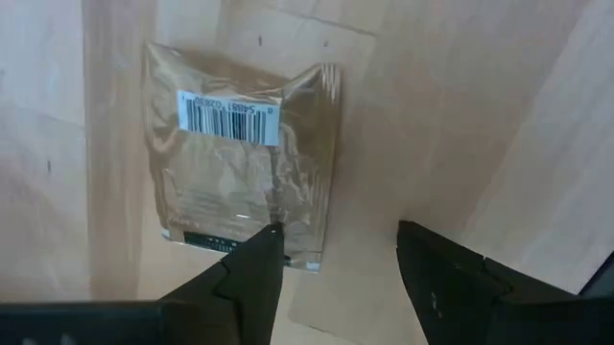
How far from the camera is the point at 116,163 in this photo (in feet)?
0.370

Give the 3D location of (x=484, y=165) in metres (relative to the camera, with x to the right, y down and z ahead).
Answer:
(0.051, -0.003, 0.091)

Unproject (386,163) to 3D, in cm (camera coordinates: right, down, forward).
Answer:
(2.4, -0.4, 9.6)

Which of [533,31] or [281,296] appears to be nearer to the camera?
[533,31]

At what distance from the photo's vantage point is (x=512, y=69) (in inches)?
3.17

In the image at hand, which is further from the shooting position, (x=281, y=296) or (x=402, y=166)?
(x=281, y=296)

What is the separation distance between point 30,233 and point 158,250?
2.43 inches

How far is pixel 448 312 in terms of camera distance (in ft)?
0.242

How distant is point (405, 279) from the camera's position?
98 millimetres

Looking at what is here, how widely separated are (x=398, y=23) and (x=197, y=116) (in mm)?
63

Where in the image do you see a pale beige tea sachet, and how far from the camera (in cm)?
(240,153), 9.9 cm

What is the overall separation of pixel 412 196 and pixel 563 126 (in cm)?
4.4

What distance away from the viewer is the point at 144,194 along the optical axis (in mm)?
116

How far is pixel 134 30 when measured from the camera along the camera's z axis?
9.4cm

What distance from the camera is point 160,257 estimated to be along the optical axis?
125 millimetres

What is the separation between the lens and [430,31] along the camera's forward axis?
0.081 meters
